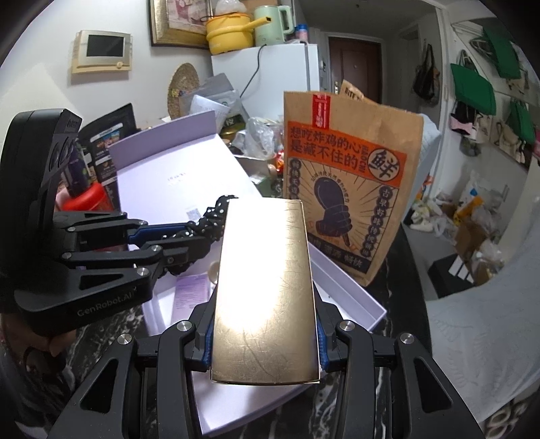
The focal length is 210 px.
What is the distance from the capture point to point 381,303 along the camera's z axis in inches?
9.45

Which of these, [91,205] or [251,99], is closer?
[91,205]

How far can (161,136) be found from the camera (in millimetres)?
331

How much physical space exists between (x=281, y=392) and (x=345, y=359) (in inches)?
6.36

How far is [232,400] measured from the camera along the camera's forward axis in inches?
6.45

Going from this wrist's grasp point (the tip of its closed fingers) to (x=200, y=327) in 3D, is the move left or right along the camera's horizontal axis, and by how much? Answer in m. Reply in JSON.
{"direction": "left", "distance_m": 0.029}

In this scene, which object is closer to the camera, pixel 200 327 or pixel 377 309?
pixel 200 327

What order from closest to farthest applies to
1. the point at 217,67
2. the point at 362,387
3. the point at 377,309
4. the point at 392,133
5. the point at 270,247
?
the point at 362,387, the point at 270,247, the point at 392,133, the point at 377,309, the point at 217,67

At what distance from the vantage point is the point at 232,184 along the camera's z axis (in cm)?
33.2

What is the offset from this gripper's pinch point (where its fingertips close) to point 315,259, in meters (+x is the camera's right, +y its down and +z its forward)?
(0.062, 0.001, 0.131)

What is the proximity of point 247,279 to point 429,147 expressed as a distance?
1.539 ft

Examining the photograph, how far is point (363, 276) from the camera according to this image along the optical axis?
0.26m

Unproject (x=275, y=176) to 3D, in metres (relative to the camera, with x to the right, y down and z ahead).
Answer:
(0.021, -0.121, 0.452)

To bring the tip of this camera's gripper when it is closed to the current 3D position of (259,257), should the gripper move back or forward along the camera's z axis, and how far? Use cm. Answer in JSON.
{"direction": "back", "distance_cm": 3.0}

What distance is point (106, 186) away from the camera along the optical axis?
1.110 feet

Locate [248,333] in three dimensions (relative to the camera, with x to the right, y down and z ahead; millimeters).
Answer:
(-7, 42, 78)

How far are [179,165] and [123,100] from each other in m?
0.46

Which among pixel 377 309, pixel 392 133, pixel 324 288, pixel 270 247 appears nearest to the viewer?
pixel 270 247

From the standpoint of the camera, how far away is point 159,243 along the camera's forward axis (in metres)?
0.13

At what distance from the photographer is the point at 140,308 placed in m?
0.26

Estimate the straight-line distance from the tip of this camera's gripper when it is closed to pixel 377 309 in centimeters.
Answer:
13.5

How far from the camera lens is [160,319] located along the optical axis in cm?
23.7

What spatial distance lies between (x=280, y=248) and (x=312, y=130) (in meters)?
0.16

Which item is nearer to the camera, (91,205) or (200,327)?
(200,327)

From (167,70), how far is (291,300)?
954 mm

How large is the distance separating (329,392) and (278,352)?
0.17m

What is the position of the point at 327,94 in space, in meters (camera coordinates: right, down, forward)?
(0.061, -0.136, 0.169)
